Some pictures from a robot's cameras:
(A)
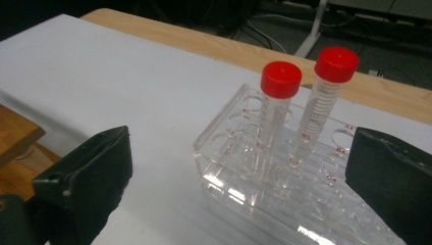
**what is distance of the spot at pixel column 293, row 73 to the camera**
The depth is 116mm.

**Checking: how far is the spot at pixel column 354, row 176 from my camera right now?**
Maybe 83mm.

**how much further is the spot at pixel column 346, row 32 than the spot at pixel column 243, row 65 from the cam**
Something like 1184mm.

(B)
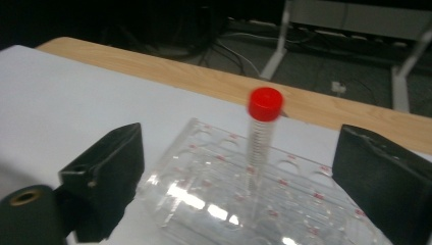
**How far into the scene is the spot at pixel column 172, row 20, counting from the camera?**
Looks like 1398mm.

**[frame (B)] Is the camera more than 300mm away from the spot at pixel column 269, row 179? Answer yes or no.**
no

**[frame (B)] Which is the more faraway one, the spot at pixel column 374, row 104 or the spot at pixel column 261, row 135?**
The spot at pixel column 374, row 104, by depth.

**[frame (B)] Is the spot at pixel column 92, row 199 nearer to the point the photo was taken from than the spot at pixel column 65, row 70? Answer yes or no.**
yes

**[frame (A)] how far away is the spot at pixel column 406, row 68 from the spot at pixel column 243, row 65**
Around 1397mm.

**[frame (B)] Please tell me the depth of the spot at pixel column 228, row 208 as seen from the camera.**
Maybe 143mm.

